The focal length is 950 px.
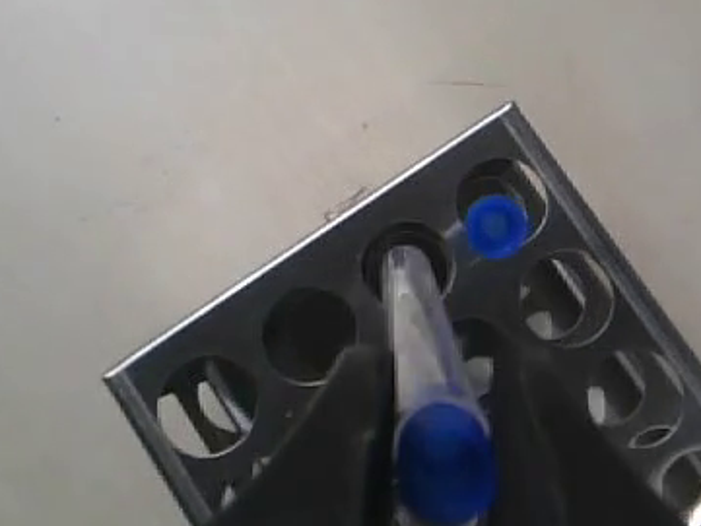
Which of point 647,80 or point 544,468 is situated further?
point 647,80

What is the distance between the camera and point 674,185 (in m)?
0.29

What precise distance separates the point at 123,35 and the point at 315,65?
0.202 ft

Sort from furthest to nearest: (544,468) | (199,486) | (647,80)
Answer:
1. (647,80)
2. (199,486)
3. (544,468)

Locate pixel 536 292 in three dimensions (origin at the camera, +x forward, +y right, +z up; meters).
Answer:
(0.214, 0.042, -0.007)

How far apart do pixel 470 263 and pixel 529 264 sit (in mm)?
13

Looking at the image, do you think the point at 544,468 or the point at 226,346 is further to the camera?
the point at 226,346

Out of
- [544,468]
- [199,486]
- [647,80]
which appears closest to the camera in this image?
[544,468]

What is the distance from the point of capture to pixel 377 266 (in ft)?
0.70

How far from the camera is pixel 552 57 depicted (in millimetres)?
297

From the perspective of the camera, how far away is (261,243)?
0.30m

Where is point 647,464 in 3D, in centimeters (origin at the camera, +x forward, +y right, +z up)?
(20.4, 6.3, -4.3)

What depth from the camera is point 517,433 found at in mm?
96

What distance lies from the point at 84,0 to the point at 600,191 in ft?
0.57

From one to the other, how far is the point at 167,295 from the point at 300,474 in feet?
0.71

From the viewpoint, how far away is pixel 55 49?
12.17 inches

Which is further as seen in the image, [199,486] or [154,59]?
[154,59]

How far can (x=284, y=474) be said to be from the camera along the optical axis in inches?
3.49

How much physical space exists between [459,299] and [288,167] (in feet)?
0.35

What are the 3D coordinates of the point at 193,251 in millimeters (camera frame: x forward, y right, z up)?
(301, -48, 4)

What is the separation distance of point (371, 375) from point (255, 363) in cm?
10.8

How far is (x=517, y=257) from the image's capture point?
209mm

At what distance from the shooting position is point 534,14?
0.979ft
